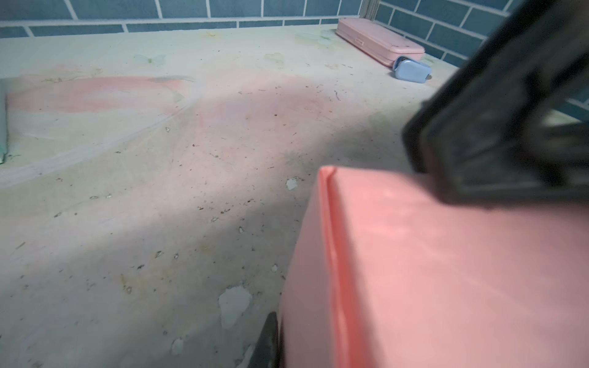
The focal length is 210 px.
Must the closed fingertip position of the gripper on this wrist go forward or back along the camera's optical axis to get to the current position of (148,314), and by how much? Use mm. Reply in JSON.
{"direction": "forward", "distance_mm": 19}

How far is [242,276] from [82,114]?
0.230 metres

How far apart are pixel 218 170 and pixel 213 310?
0.108 metres

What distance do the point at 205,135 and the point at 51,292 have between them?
152 mm

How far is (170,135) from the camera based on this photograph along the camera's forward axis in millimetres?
204

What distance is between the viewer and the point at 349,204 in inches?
2.20

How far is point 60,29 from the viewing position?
12.91 inches

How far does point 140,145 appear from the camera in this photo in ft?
0.627

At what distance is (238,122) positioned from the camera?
0.232 metres

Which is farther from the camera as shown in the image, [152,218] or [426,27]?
[426,27]

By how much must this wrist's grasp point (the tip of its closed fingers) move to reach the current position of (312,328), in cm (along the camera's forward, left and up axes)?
(-3.9, -0.8, 1.9)

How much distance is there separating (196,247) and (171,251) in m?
0.015

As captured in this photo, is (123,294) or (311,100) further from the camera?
(311,100)

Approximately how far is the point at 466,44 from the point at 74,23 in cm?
79.6

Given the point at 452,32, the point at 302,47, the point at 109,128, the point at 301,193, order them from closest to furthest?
the point at 301,193 < the point at 109,128 < the point at 302,47 < the point at 452,32

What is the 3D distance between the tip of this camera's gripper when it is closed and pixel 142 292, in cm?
8.5

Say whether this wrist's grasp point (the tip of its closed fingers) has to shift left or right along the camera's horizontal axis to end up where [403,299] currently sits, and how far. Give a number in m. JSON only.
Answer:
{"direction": "right", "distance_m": 0.026}

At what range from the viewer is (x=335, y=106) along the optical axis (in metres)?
0.281

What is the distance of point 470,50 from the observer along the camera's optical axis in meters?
0.499

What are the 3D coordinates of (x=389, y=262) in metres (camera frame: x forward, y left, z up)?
(0.048, -0.024, -0.013)

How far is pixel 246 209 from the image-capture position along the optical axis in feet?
0.531

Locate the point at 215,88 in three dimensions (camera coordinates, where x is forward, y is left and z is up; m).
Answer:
(0.271, 0.094, 0.138)

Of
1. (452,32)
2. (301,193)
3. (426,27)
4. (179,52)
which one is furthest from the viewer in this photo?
(426,27)

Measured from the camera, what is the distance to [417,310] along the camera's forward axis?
0.043m

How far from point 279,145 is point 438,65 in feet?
1.580

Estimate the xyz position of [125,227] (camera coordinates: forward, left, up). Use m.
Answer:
(0.141, 0.111, -0.017)

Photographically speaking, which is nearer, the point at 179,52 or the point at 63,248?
the point at 63,248
